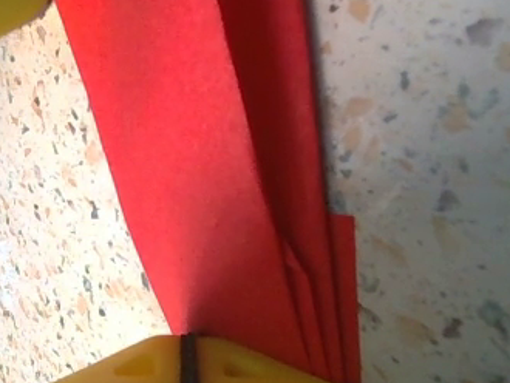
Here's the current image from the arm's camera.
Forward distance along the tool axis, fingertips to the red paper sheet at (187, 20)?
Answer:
The red paper sheet at (187, 20) is 0.4 inches ahead.
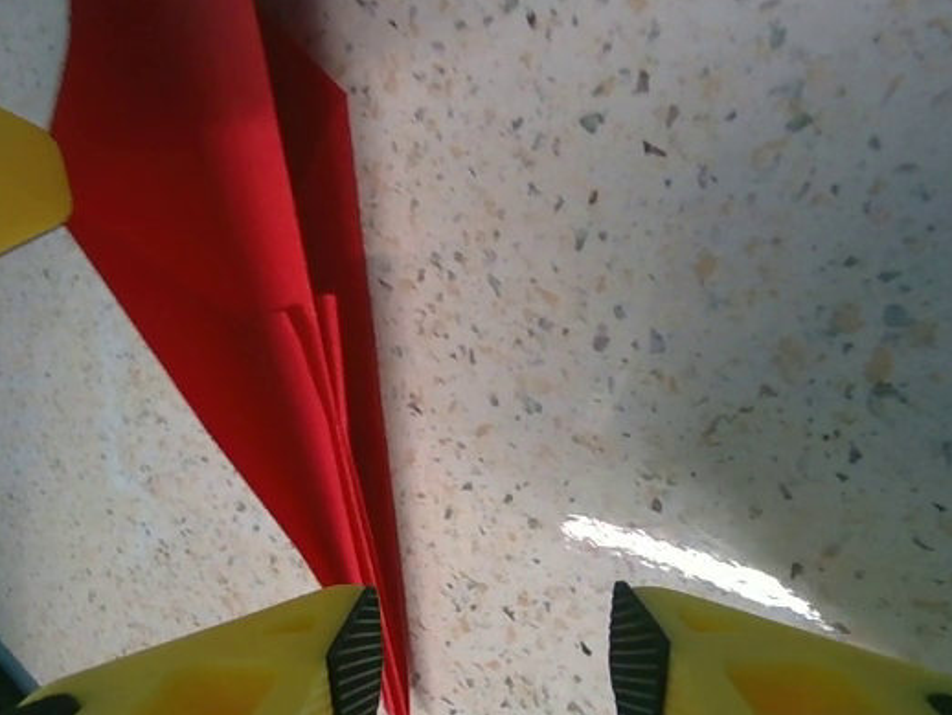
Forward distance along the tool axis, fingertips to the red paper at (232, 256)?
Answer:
The red paper at (232, 256) is 3.5 inches ahead.
